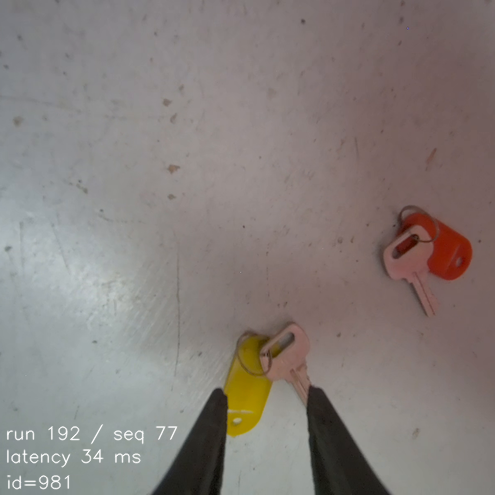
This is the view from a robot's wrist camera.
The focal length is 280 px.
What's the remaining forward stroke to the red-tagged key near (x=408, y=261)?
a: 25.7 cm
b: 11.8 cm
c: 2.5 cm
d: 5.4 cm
d

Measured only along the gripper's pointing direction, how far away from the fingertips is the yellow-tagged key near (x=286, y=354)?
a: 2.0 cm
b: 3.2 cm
b

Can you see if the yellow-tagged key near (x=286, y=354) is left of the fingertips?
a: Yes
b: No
b

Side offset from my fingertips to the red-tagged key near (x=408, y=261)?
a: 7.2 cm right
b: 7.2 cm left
a

